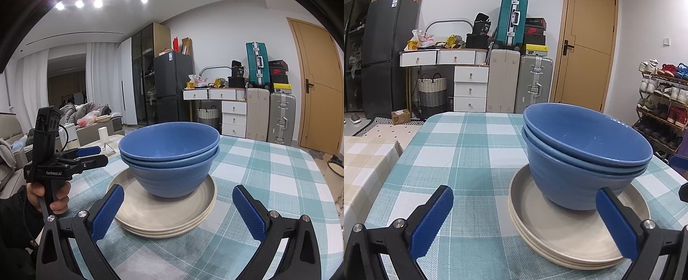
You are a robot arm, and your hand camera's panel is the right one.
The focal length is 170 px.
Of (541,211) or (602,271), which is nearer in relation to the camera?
(602,271)

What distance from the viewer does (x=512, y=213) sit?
7.78 inches

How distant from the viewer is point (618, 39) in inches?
97.60

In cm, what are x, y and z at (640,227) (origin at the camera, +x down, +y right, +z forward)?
(4.3, 6.0, 5.9)

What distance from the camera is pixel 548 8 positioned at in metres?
2.127

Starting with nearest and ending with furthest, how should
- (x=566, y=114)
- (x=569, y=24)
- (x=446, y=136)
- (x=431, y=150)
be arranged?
(x=566, y=114) < (x=431, y=150) < (x=446, y=136) < (x=569, y=24)

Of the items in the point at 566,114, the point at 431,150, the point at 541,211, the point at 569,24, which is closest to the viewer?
the point at 541,211

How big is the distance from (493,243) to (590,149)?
0.727 ft

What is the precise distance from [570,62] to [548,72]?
3.102ft

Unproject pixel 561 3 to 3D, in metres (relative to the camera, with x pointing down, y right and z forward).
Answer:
(-2.257, 0.727, 2.104)

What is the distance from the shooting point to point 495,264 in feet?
0.547

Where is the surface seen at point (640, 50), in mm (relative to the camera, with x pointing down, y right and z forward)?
(-1536, 2119, 2035)

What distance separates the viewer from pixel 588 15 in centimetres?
222.5

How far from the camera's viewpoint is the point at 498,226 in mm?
224

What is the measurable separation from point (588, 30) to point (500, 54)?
1805 mm

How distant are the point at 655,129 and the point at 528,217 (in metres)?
2.198

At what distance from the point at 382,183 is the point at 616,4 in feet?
13.549

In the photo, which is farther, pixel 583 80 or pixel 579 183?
pixel 583 80

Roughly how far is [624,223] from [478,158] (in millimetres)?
354

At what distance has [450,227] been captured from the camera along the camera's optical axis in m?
0.208

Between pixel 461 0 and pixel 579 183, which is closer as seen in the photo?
pixel 579 183

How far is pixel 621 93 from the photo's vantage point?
2652 mm

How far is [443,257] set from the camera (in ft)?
0.530
